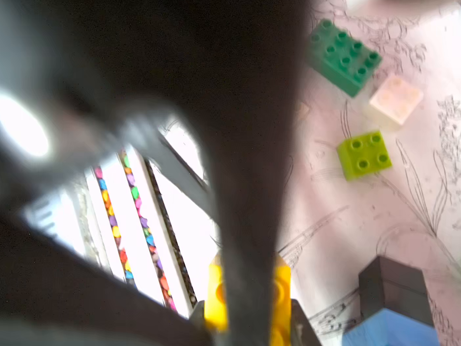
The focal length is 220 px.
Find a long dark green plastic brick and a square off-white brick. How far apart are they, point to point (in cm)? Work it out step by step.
Long dark green plastic brick: pixel (338, 56), depth ≈ 19.6 cm
Square off-white brick: pixel (397, 97), depth ≈ 18.5 cm
Offset across the image ≈ 5.9 cm
Depth offset = 19.6 - 18.5 = 1.1 cm
Straight-line distance = sqrt(offset across the image^2 + depth offset^2) = sqrt(5.9^2 + 1.1^2) = 6.0 cm
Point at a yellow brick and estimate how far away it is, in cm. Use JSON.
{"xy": [216, 313], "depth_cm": 8.0}
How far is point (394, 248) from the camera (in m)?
0.190
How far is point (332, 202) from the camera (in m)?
0.199
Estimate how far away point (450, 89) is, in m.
0.201
